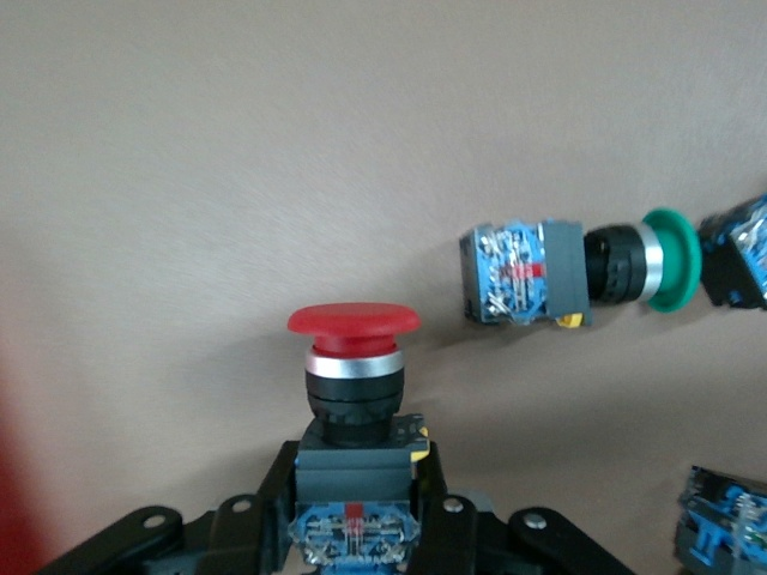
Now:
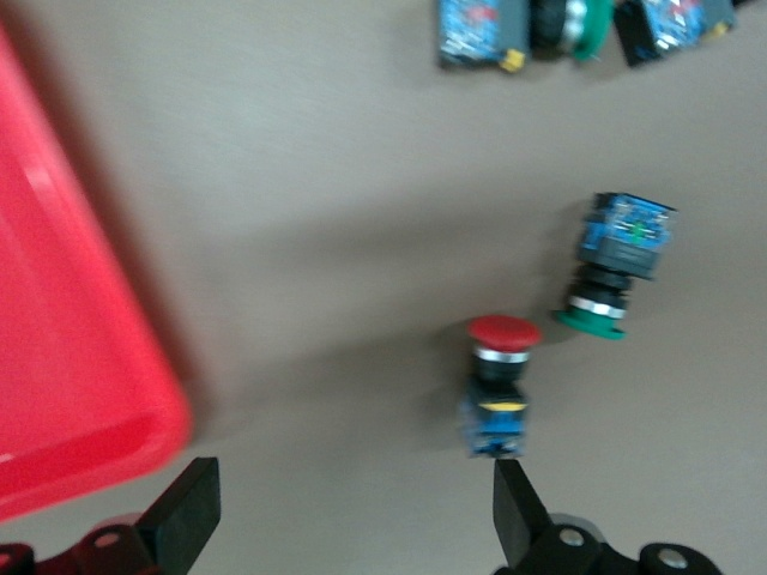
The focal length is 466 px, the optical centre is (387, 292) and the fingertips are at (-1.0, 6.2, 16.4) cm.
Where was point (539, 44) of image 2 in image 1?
[602, 298]
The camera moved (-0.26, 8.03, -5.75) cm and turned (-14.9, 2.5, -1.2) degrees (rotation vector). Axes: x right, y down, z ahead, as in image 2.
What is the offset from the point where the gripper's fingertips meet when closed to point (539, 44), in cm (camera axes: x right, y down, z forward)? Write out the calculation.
Match in image 1: (602, 298)
Lens distortion: small
Without the rotation = (602, 298) rotated by (14.9, -2.5, 1.2) degrees = (585, 180)
Disparity in y = 180 - 44 = 136 px
Pixels from centre = 180 - 292 = -112 px
Depth = (focal length * move down - pixels from centre * move ahead) / disparity = (466 * 8.03 - (-112) * (-5.75)) / 136 = (3741.98 - 644) / 136 = 3097.98 / 136 = 22.8 cm
Right of the camera ≈ 7.6 cm
Down from the camera ≈ -12.3 cm
Offset = (right, down, depth) - fingertips = (7.6, -12.3, 22.8) - (-1.0, 6.2, 16.4) = (8.6, -18.5, 6.4) cm
Between the fingers? no
